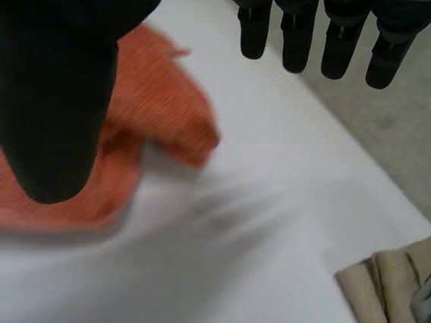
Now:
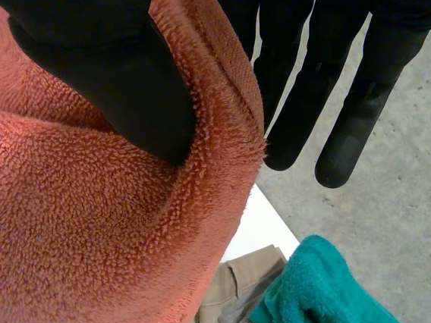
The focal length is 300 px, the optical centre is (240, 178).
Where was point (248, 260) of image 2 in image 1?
[422, 248]
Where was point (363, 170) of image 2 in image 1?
out of view
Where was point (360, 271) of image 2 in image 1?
out of view
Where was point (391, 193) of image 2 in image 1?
out of view
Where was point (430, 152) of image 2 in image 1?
out of view
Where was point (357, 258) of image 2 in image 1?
out of view
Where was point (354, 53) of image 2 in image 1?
out of view
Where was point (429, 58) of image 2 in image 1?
out of view
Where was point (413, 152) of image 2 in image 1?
out of view
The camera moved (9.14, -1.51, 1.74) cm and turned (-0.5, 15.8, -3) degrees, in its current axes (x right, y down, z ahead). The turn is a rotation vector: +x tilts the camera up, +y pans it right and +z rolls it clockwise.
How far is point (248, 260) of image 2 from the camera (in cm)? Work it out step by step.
Match in image 1: (422, 248)
Lens distortion: small
Without the rotation = (422, 248) rotated by (0.5, -15.8, 3) degrees = (319, 244)
Shift in x = 319 - 248 = 71 px
Pixels from centre = 319 - 240 = 79 px
Depth = (focal length × move right - pixels from centre × move ahead) / shift = (300 × 9.14 - 79 × 1.74) / 71 = (2742 - 137.46) / 71 = 2604.54 / 71 = 36.7 cm
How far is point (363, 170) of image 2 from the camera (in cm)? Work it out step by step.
Match in image 1: out of view, so can't triangulate
Depth by eye ≈ 59.5 cm
